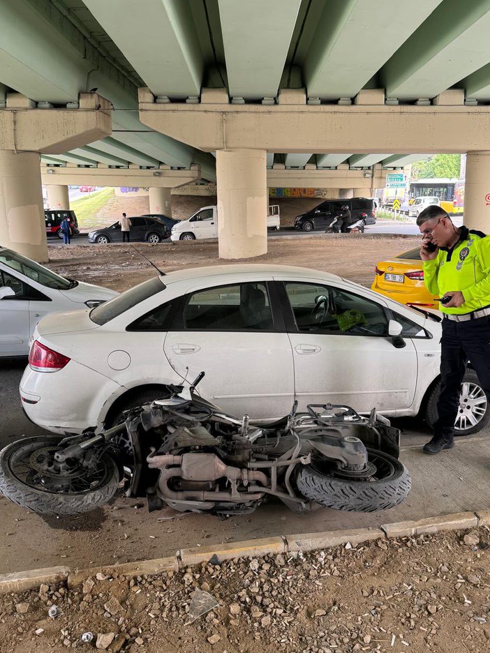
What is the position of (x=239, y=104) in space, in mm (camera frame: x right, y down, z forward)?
(-183, -6846, 16019)

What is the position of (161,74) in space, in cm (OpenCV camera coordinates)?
(-212, -643, 1319)

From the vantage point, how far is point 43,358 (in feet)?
13.1

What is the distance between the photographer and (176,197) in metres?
57.0

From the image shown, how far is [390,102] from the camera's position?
15619 mm

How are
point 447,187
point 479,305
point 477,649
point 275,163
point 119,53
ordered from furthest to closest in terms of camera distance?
1. point 447,187
2. point 275,163
3. point 119,53
4. point 479,305
5. point 477,649

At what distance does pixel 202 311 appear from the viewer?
167 inches

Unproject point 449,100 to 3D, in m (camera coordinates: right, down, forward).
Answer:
(6.11, -6.79, 15.52)

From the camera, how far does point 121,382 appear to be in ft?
13.0

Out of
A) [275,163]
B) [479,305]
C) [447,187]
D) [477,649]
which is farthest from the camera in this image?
[447,187]

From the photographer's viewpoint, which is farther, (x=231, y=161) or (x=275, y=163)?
(x=275, y=163)

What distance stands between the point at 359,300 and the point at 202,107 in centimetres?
1332

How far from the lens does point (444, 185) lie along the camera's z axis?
59492 millimetres

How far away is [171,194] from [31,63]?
42614mm

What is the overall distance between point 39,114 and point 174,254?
6.88 metres

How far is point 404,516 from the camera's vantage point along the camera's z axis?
342cm

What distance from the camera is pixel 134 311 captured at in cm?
418

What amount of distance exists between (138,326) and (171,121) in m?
13.6

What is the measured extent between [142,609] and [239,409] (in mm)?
1782

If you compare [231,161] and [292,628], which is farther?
[231,161]

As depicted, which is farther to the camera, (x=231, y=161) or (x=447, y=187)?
(x=447, y=187)

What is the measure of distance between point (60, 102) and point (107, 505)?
53.3 feet

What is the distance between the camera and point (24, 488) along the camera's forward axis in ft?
10.4
